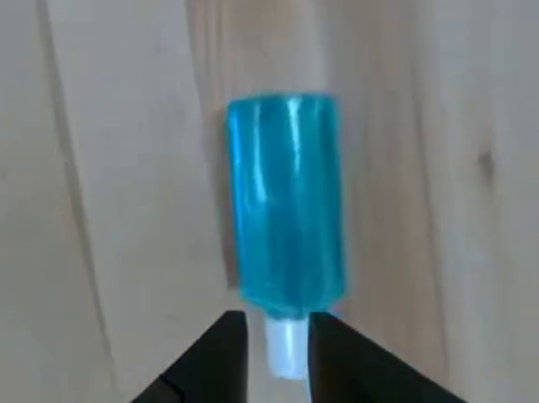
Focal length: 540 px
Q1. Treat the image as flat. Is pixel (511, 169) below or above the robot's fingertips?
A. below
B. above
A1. B

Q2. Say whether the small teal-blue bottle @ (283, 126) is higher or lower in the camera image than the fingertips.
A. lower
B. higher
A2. B

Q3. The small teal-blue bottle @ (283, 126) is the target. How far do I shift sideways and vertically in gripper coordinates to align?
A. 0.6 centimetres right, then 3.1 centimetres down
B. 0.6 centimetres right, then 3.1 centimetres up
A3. B

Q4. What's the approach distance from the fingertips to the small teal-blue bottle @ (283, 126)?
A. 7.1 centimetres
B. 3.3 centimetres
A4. A

